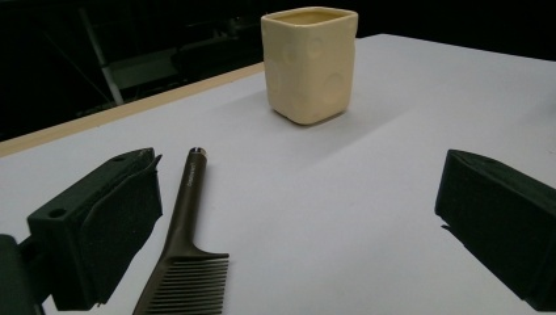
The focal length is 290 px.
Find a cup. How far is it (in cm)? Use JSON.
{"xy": [307, 33], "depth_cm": 26.1}
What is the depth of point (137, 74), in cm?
154.8
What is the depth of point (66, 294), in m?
0.062
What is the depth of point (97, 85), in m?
1.625
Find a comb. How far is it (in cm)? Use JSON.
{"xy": [186, 284], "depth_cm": 17.4}
